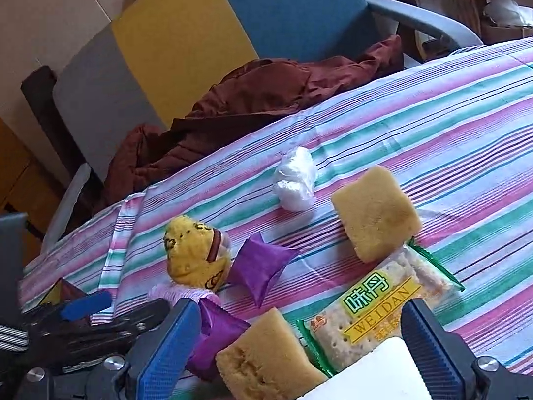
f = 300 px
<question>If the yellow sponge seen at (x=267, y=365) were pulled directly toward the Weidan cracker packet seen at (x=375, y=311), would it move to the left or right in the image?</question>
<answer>right</answer>
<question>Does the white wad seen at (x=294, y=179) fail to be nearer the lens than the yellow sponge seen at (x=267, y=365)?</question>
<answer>yes</answer>
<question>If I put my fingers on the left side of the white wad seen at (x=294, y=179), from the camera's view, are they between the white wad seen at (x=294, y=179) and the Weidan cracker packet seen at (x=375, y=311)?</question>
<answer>no</answer>
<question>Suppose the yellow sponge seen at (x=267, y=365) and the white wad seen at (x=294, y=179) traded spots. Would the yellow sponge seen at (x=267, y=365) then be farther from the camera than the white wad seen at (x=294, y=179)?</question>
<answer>yes</answer>
